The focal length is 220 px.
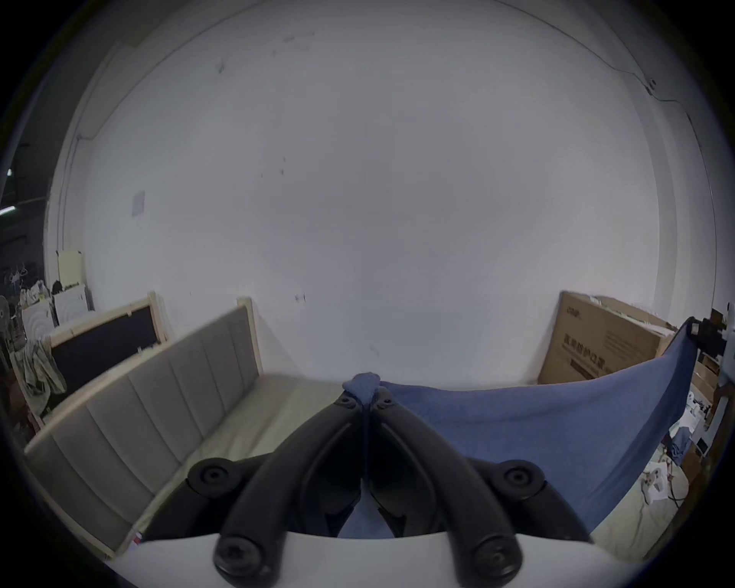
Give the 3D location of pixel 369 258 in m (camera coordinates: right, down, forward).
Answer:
(0.005, -0.145, 0.849)

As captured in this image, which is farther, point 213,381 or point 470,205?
point 470,205

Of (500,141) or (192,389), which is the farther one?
(500,141)

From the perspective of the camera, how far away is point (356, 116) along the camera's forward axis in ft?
2.299

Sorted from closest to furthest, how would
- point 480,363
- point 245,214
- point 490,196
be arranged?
point 490,196 < point 245,214 < point 480,363

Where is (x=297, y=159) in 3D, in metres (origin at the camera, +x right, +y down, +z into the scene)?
(-0.295, -0.571, 0.768)

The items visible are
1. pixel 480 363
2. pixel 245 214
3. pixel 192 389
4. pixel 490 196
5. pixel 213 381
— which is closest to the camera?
pixel 192 389

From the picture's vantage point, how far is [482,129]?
658 mm

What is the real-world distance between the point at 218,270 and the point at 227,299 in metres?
0.158

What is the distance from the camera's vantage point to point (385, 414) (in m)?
0.081

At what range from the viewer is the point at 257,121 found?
72.5 centimetres

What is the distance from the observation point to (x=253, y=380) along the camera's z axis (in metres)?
0.904

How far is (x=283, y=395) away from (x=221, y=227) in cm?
83.7

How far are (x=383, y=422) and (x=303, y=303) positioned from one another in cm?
89.0

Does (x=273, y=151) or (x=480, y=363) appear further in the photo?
(x=480, y=363)

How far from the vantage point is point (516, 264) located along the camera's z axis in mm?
793

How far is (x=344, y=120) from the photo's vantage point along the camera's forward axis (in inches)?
27.90

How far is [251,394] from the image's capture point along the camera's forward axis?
0.819 meters

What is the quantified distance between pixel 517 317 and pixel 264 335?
1.203 metres

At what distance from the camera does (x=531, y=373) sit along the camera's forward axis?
90.7cm

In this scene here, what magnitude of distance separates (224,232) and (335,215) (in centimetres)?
56.1

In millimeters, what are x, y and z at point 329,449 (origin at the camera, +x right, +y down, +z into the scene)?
(-14, 54, 63)

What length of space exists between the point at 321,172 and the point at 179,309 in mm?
1155
